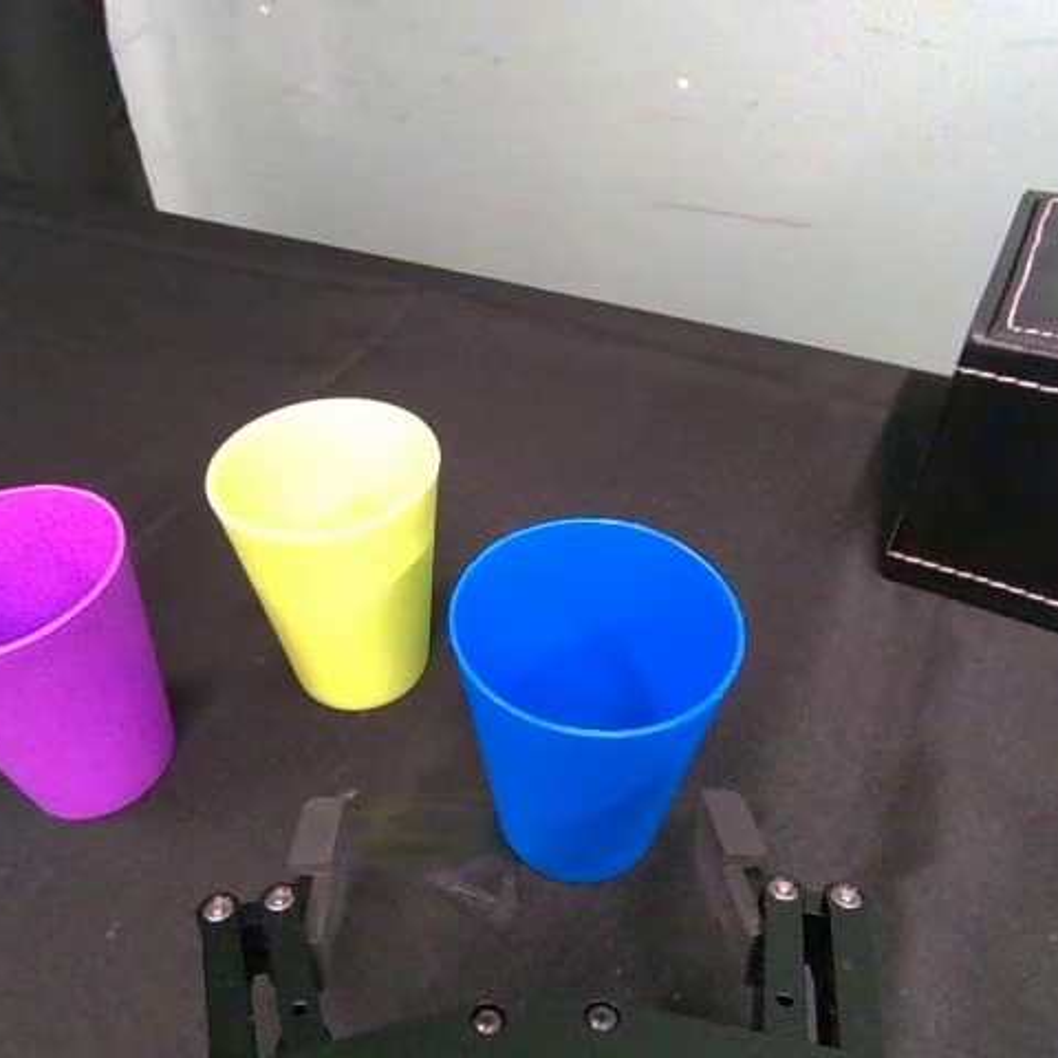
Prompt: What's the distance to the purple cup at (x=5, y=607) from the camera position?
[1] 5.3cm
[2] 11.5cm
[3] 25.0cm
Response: 3

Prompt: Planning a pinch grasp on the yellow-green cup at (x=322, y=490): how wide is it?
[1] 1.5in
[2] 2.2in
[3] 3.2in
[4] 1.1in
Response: 2

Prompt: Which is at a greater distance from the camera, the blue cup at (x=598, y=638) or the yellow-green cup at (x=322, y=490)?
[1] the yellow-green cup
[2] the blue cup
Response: 1

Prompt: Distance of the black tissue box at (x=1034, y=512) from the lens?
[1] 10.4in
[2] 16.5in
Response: 1

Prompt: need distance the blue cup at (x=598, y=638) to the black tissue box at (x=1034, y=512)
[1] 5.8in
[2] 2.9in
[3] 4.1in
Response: 1

